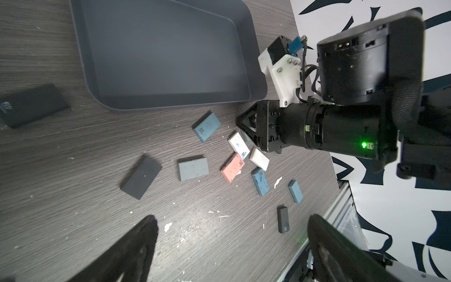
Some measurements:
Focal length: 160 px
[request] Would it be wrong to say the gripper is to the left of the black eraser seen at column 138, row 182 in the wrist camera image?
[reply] Yes.
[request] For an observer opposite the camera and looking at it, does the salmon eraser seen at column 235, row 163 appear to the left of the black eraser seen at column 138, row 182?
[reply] Yes.
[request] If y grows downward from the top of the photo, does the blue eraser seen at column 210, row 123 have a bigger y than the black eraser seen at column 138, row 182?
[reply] No.
